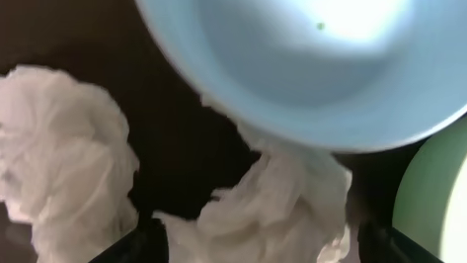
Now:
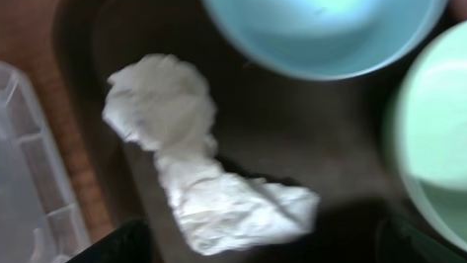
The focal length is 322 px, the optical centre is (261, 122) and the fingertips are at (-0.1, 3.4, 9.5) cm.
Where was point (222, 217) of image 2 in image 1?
out of view
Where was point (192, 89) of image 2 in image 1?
[98, 130]
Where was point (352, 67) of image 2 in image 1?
[359, 128]
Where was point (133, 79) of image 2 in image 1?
out of view
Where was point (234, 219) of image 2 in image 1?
out of view
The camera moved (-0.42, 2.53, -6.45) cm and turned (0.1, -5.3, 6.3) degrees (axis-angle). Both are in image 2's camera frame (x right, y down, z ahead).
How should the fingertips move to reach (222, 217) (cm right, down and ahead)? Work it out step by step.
Match in image 1: out of view, so can't triangulate
Depth ≈ 17.0 cm
Right of the camera = (x - centre x) × depth / focal length = (222 - 261) × 17.0 / 322 = -2.1 cm
Down from the camera = (y - centre y) × depth / focal length = (217 - 122) × 17.0 / 322 = 5.0 cm
Offset = (right, down, depth) - fingertips = (-2.1, 5.0, 17.0) - (-0.1, 3.4, 9.5) = (-2.0, 1.6, 7.5) cm
Is that point where the fingertips would close? no
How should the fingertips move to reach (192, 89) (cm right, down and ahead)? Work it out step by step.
Match in image 1: (98, 130)
Lens distortion: small
Without the rotation = (98, 130) rotated by (-0.1, 5.3, -6.3) degrees = (136, 146)
Parallax in y = 146 - 89 = 57 px
Pixels from centre = 146 - 122 = 24 px
Depth = (focal length × move down - pixels from centre × move ahead) / parallax = (322 × 2.53 - 24 × (-6.45)) / 57 = (814.66 - (-154.8)) / 57 = 969.46 / 57 = 17.0 cm
Right of the camera = (x - centre x) × depth / focal length = (192 - 261) × 17.0 / 322 = -3.6 cm
Down from the camera = (y - centre y) × depth / focal length = (89 - 122) × 17.0 / 322 = -1.7 cm
Offset = (right, down, depth) - fingertips = (-3.6, -1.7, 17.0) - (-0.1, 3.4, 9.5) = (-3.5, -5.1, 7.5) cm
Is that point where the fingertips would close? no
